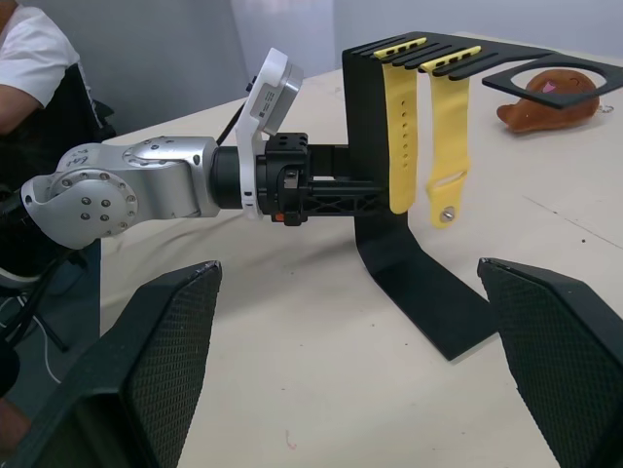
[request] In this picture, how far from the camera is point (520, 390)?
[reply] 8.5 cm.
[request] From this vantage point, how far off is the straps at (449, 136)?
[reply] 22.0 cm.
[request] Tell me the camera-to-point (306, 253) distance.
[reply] 34.6 cm.
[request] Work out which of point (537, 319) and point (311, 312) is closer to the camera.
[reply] Point (537, 319).
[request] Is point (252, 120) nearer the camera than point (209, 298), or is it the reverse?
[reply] Point (209, 298).
